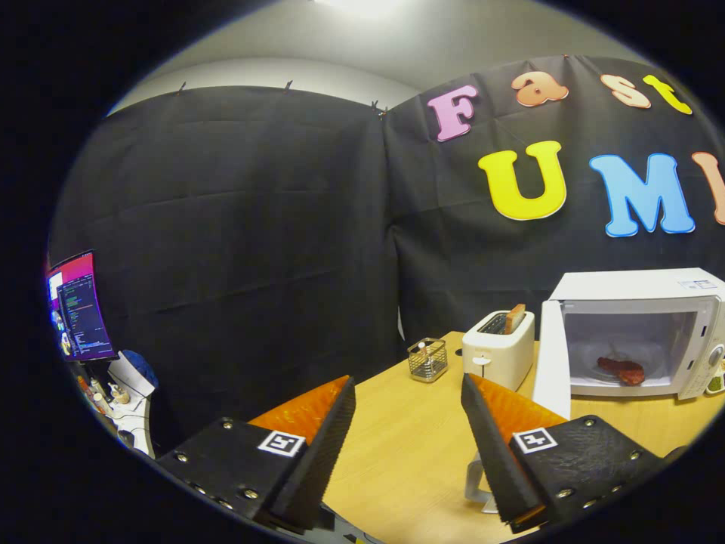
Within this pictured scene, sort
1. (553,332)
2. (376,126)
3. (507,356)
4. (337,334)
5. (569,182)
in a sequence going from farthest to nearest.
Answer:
(376,126), (337,334), (569,182), (507,356), (553,332)

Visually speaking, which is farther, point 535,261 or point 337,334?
point 337,334

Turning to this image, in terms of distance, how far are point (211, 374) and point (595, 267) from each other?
1.265 m

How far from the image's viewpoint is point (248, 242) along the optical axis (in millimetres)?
735

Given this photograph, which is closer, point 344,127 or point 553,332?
point 553,332

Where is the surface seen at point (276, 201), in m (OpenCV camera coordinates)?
(-0.302, -0.274, 0.786)

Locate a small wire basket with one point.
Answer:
(427,360)

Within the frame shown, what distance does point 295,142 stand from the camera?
32.06 inches

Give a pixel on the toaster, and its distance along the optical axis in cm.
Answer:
(497,349), 36.1 cm

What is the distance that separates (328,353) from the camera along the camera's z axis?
85.4 centimetres

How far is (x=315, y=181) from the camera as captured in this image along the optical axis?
0.860 m

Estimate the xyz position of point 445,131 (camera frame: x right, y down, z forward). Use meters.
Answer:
(0.315, -0.695, 0.855)

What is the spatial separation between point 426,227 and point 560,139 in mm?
666

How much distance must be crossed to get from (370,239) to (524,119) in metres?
0.822

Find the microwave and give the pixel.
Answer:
[644,332]

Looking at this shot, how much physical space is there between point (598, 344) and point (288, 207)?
1.023 m

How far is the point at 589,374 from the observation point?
281 mm

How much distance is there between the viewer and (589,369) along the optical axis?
293 mm

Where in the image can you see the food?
(621,369)

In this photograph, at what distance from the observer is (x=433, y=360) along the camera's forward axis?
1.687 feet

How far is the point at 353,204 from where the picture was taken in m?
0.944
